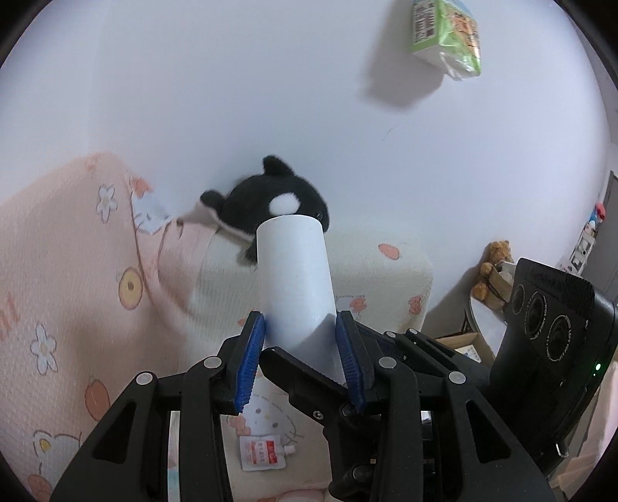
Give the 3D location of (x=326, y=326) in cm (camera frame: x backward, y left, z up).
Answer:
(-12.2, -1.2, -3.7)

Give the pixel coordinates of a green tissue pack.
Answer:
(445, 37)

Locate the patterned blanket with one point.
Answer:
[69,278]

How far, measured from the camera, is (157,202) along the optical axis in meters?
0.398

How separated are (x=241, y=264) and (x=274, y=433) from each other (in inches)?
12.75

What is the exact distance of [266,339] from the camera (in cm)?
12.2

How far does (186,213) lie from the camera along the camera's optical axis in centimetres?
44.1

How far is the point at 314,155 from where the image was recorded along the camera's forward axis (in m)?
0.433

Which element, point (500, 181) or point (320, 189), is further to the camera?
point (500, 181)

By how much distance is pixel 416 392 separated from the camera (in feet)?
0.203

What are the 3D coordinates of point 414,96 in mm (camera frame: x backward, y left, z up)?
(-384, -237, 345)

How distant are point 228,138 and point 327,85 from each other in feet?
0.689

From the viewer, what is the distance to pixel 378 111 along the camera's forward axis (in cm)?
39.8

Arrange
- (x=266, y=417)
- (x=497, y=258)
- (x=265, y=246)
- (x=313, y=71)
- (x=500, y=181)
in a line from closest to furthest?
(x=265, y=246), (x=313, y=71), (x=266, y=417), (x=500, y=181), (x=497, y=258)

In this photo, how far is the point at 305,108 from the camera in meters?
0.376

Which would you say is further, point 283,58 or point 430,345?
point 283,58

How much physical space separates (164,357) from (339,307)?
0.384 meters

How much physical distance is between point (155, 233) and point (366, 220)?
45.0 cm

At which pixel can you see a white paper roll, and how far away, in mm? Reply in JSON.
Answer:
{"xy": [295, 276], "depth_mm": 126}

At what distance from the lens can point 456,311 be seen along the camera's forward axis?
0.891 metres
